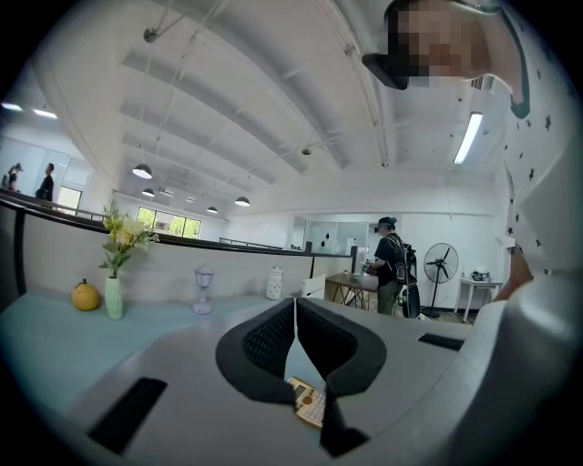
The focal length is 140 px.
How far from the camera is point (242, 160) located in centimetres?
415.0

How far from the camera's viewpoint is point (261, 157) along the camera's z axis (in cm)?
392.4

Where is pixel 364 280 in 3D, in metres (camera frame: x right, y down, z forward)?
(0.941, 0.657, 1.610)

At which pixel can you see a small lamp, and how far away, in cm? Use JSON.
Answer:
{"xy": [203, 288], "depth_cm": 44.5}

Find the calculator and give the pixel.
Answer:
[310,402]

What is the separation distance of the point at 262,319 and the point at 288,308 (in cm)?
2.5

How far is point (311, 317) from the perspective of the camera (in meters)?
0.085

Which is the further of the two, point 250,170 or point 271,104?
point 250,170

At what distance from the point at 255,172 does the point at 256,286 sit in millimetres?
4698

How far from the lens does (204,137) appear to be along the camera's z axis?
3.045m

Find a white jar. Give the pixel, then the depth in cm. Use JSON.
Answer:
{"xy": [274, 283], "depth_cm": 71.2}

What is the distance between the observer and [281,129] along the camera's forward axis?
111.93 inches

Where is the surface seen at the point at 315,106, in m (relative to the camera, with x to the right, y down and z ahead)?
(0.443, -2.377, 2.072)

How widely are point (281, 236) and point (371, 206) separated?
2996mm

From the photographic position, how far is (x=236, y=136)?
3085 millimetres

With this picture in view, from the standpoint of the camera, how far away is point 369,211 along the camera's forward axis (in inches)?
126.33

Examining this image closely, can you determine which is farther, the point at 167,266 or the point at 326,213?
the point at 326,213

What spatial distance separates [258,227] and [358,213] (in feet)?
12.291

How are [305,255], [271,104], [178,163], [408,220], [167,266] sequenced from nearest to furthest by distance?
[167,266]
[305,255]
[271,104]
[408,220]
[178,163]

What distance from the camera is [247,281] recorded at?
72.7 centimetres
